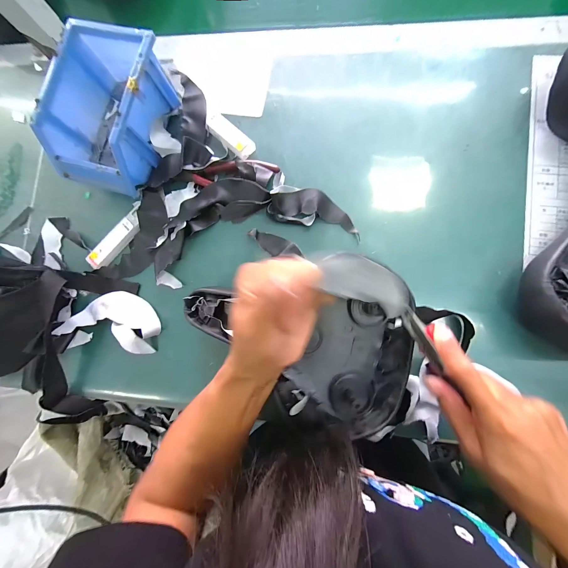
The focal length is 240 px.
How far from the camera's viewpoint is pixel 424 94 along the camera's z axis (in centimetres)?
31.8

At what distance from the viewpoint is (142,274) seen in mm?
325

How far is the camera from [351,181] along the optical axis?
320mm

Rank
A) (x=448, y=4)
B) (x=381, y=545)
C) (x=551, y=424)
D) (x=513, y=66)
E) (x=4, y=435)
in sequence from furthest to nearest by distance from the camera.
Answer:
(x=4, y=435) → (x=448, y=4) → (x=513, y=66) → (x=551, y=424) → (x=381, y=545)

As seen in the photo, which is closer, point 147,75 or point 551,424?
point 551,424

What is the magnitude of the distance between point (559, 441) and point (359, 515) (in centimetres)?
14.9

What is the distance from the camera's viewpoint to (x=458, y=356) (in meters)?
0.193

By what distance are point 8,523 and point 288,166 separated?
3.459ft

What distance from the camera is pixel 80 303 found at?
1.110ft

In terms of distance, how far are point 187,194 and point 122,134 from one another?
0.090 m

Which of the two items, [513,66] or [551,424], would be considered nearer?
[551,424]

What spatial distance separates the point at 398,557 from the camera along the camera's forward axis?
0.140m

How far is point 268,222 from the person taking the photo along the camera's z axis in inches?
12.47

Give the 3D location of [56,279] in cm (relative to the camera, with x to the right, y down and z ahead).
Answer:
(-28.0, -0.5, 29.6)

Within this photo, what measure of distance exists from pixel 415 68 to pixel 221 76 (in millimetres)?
271

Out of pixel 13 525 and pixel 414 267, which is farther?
pixel 13 525

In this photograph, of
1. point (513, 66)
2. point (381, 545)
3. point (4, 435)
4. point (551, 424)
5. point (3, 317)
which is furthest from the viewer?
point (4, 435)

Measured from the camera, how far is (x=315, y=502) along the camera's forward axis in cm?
14.5

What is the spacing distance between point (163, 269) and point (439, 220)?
363mm

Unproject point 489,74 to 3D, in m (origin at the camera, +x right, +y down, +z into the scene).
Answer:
(0.268, -0.273, 0.312)

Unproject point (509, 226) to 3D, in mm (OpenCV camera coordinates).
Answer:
(275, -70, 293)

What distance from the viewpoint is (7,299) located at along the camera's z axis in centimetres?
27.7
